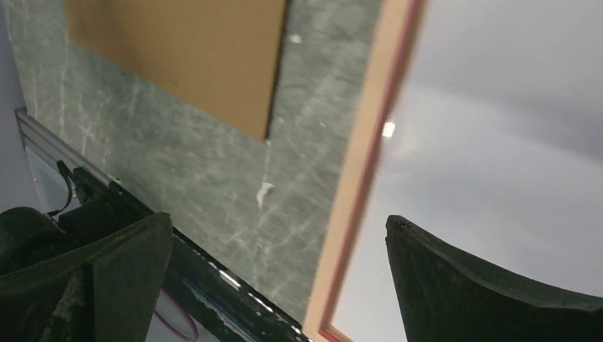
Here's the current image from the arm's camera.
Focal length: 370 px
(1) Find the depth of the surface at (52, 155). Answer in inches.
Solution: 23.2 inches
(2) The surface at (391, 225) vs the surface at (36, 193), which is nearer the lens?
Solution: the surface at (391, 225)
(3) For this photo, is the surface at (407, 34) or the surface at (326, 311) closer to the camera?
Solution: the surface at (407, 34)
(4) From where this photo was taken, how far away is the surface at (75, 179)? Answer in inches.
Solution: 20.9 inches
